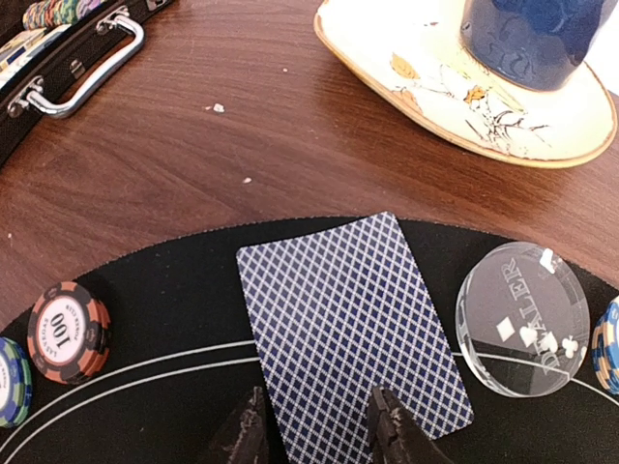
What distance separates the card at 344,319 from the camera?
4.3 inches.

Up or down, going by the wrist camera, to point the end effector at the card at 344,319?
Up.

For the card at 344,319, what's the left/right correction for the gripper?
0.3 inches to the right.

